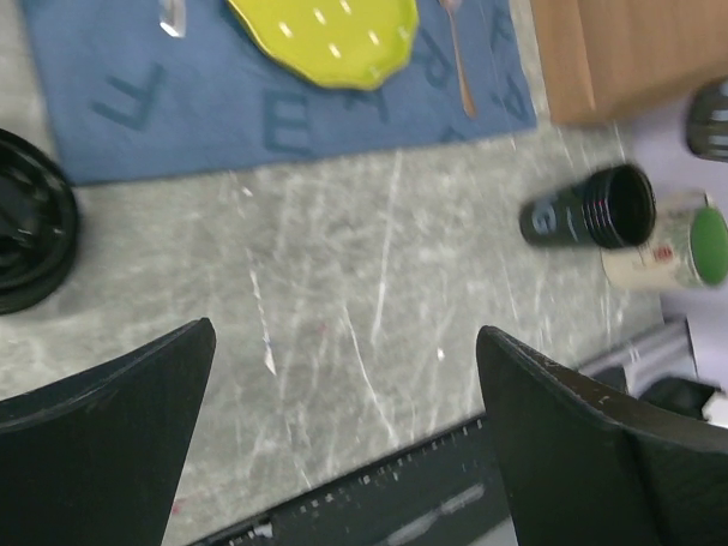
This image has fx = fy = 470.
* **depth to the spot at (451, 157):** 501 mm
* **deeper object, the spot at (443, 190) vs the spot at (2, 203):** The spot at (443, 190)
* **the spot at (398, 138) camera distance:** 462 mm
